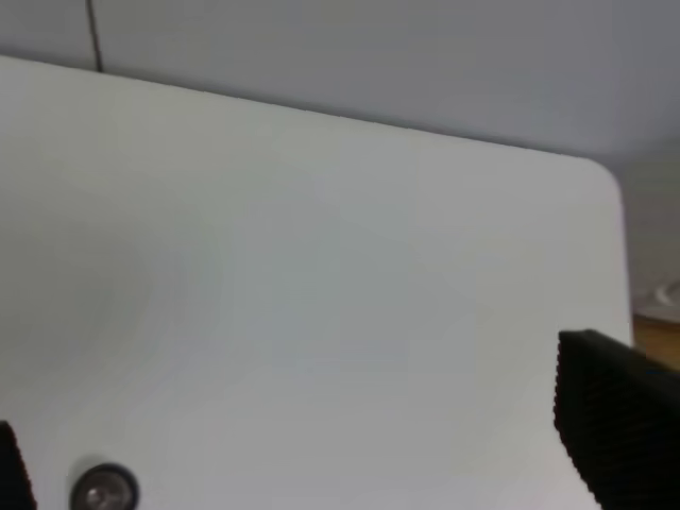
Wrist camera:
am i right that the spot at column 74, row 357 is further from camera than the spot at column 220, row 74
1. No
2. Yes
1. No
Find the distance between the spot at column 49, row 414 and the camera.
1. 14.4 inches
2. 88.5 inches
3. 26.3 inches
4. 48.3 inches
1. 14.4 inches
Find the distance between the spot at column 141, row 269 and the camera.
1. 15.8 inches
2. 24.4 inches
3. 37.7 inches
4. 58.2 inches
1. 15.8 inches
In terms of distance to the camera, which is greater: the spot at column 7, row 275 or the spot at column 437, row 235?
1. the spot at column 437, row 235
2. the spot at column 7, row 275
1. the spot at column 437, row 235
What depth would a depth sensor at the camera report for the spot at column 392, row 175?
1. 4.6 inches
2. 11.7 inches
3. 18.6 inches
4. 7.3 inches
3. 18.6 inches
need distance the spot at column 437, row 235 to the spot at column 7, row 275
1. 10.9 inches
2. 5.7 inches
1. 10.9 inches
